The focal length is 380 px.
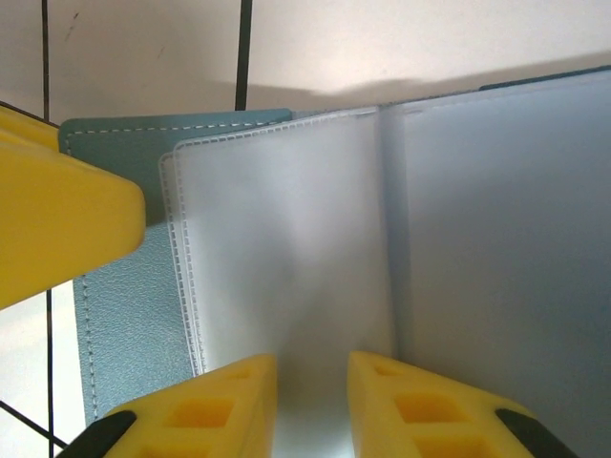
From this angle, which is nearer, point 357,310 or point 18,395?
point 357,310

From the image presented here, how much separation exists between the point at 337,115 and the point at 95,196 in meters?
0.06

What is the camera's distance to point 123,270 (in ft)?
0.35

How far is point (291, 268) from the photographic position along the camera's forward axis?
96mm

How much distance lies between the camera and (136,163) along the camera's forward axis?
100 mm

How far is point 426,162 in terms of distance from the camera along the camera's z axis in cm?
8.3

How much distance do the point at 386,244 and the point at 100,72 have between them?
12.1 cm

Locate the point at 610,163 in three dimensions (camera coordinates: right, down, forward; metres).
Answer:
(0.056, -0.013, 0.068)

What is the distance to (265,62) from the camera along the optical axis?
4.06 inches

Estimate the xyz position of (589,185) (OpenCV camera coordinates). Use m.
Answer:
(0.053, -0.009, 0.070)

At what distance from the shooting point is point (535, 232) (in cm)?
7.5

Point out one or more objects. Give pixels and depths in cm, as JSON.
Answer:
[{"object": "open card holder", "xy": [124, 305], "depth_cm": 10.6}]

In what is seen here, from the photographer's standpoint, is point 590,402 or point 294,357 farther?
point 294,357

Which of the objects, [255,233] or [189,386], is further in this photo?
[255,233]

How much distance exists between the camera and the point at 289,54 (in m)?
0.10

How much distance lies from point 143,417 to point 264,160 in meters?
0.06

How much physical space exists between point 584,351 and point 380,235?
0.04 meters

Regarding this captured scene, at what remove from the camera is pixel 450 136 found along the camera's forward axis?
80 millimetres
